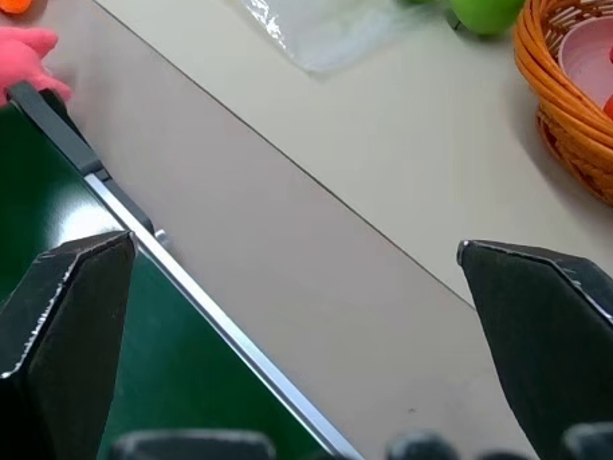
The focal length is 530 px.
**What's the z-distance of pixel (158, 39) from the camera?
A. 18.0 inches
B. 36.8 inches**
A. 18.0 inches

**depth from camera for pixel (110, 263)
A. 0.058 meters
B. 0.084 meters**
B. 0.084 meters

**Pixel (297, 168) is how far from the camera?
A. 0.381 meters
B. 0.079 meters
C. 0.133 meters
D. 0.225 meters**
A. 0.381 meters

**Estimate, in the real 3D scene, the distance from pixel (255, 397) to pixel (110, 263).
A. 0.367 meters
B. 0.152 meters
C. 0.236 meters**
B. 0.152 meters

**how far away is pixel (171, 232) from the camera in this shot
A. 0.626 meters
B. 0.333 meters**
B. 0.333 meters

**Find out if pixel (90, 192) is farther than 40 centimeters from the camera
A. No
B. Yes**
A. No

